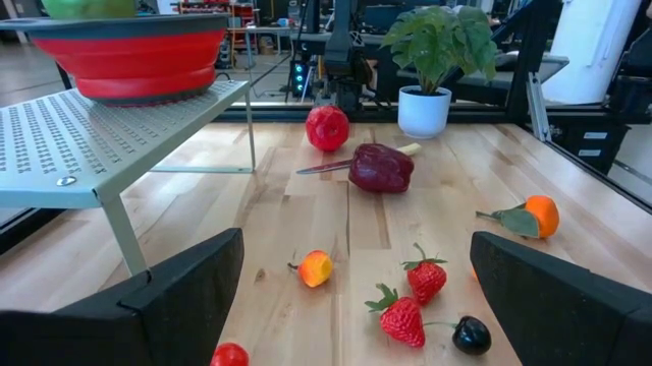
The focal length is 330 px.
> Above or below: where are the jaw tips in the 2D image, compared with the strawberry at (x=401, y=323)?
In the 2D image, the jaw tips are above the strawberry at (x=401, y=323).
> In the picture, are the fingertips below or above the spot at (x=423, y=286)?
In the picture, the fingertips are above the spot at (x=423, y=286).
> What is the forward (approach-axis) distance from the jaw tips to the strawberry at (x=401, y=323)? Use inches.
Roughly 4.0 in ahead of the tips.
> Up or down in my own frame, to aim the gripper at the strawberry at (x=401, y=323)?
The gripper should go down.
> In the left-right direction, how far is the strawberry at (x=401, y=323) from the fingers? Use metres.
Maybe 0.045 m to the right.
